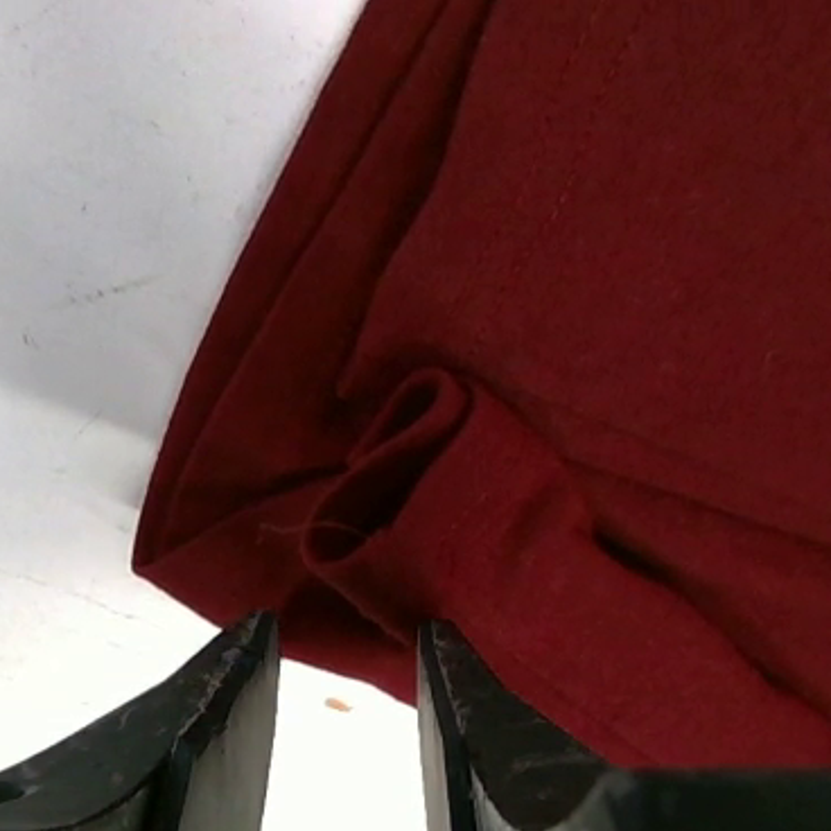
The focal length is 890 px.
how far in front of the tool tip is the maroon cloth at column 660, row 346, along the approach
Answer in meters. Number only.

0.040

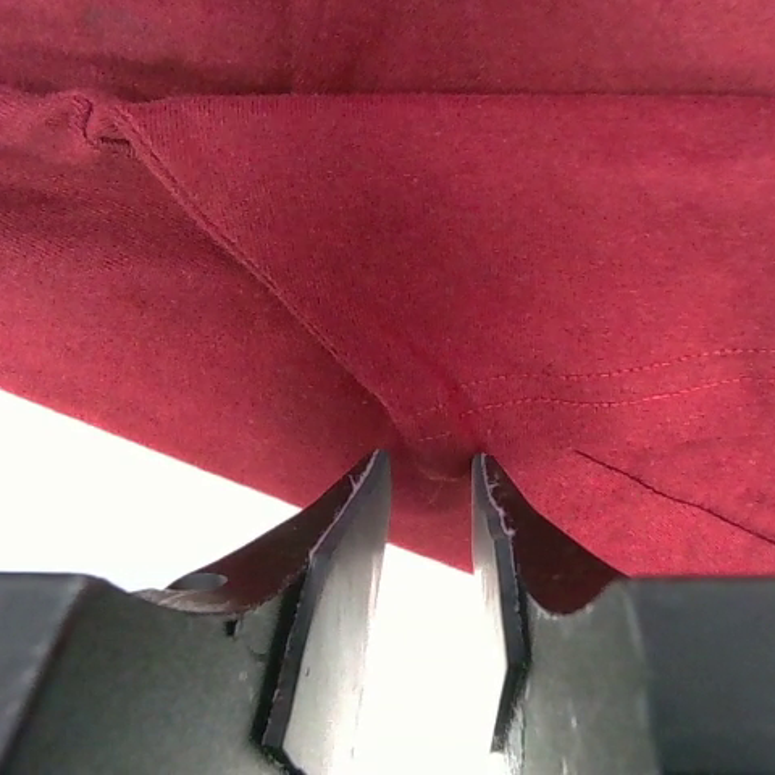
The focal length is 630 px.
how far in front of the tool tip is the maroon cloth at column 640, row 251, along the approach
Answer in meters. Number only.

0.016

